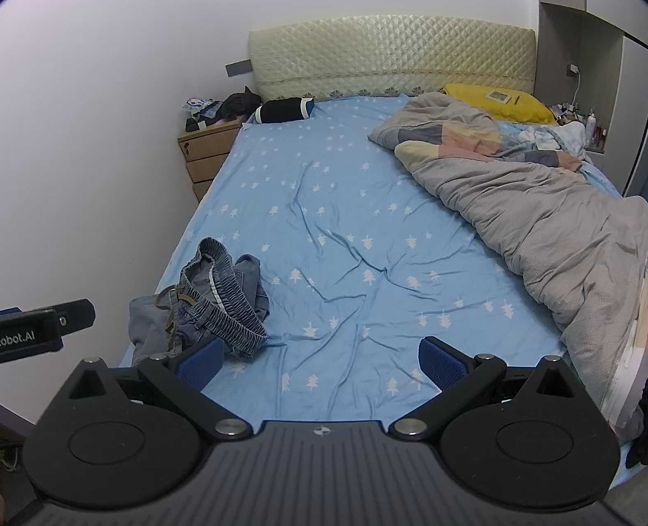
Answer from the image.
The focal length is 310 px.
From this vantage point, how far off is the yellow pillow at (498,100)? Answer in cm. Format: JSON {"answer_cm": 126.3}
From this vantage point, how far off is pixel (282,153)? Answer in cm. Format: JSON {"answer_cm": 119.3}
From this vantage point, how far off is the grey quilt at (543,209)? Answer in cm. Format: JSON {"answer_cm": 56.3}
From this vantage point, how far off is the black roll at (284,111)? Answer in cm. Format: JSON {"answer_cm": 144.1}
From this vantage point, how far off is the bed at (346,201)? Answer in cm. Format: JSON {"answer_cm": 90.8}
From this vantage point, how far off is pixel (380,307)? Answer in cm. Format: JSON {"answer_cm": 63.7}
